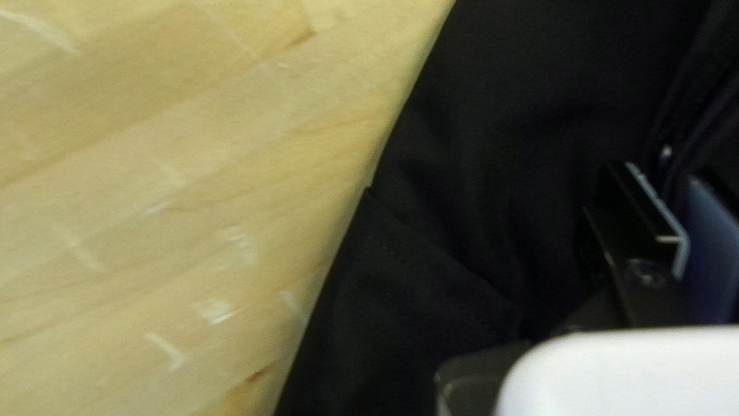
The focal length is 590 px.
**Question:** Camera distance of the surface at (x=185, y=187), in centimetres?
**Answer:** ~22.3 cm

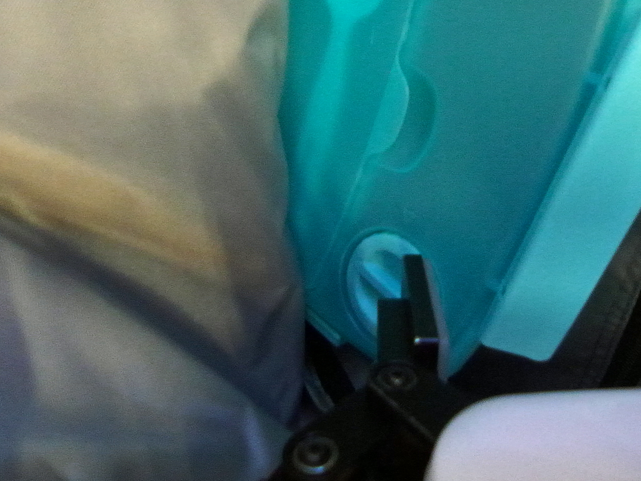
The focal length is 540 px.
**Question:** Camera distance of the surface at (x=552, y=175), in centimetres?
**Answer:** ~14.7 cm

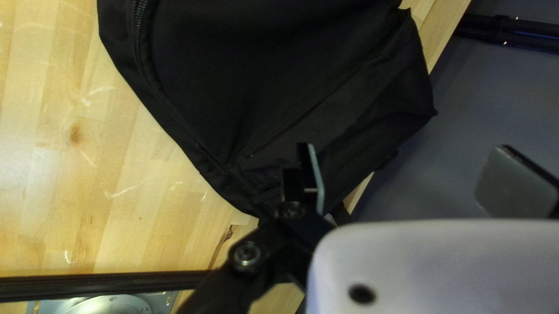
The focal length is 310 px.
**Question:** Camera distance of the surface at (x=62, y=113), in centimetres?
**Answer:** ~31.2 cm

